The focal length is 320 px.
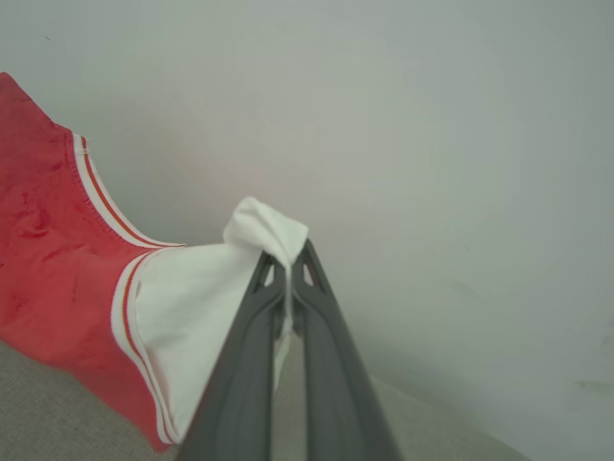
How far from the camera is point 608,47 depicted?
24.6 cm

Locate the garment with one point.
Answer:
(4, 210)

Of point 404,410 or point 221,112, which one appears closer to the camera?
point 404,410

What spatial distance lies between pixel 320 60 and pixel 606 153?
274mm

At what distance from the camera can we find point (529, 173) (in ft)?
1.012

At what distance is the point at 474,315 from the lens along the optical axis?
1.337 feet

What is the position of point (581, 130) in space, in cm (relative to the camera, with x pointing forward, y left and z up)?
(28.0, -24.2, 8.8)

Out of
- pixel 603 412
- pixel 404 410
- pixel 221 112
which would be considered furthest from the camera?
pixel 603 412

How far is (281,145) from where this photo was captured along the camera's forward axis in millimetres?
361

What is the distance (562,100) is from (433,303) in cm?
25.8

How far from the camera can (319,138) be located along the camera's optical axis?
346mm

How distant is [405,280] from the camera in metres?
0.410

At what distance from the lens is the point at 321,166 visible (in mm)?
363

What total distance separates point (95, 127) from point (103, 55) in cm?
10.6

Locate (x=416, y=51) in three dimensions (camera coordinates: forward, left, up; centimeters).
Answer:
(28.3, -9.9, 16.2)

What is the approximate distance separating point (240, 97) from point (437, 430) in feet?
1.344

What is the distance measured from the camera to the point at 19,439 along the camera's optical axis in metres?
0.191

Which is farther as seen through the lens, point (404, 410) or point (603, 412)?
point (603, 412)
